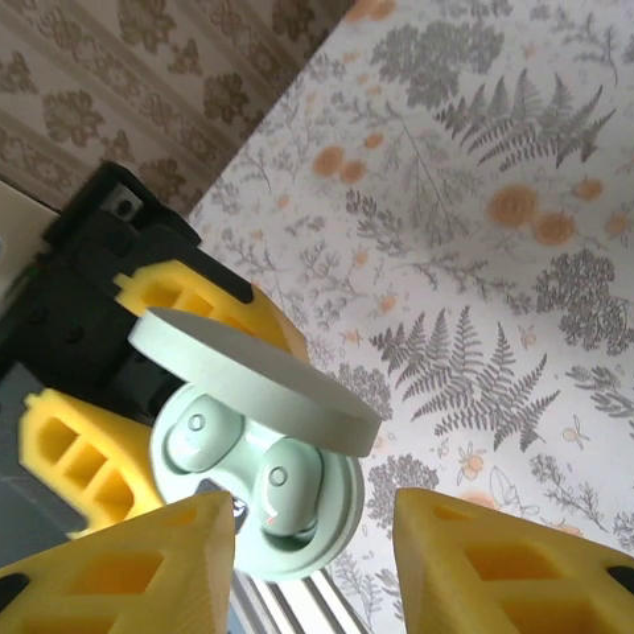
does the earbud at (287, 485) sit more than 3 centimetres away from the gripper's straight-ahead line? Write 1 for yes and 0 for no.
0
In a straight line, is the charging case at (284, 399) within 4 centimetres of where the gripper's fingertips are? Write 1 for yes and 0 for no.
1
